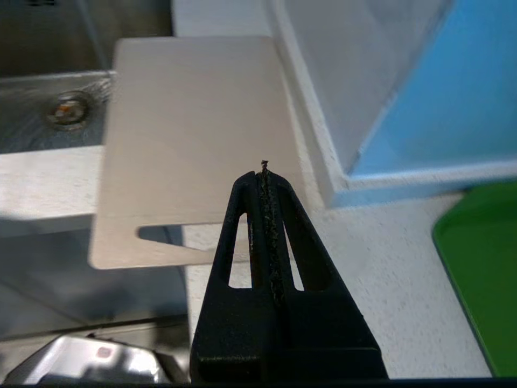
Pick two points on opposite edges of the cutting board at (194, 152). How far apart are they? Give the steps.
Real size ~ 24.0 cm
Edge pixels: (104, 153), (296, 151)
Size in pixels = sqrt((296 - 104)**2 + (153 - 151)**2) = 192 px
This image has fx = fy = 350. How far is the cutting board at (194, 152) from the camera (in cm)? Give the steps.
Distance from the camera = focal length * real size / size in pixels = 350 * 24.0 / 192 = 43.8 cm
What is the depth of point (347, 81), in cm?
33.1
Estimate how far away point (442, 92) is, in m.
0.264
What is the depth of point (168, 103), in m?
0.473
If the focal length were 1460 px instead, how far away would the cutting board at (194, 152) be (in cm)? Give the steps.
Distance from the camera = focal length * real size / size in pixels = 1460 * 24.0 / 192 = 182.5 cm
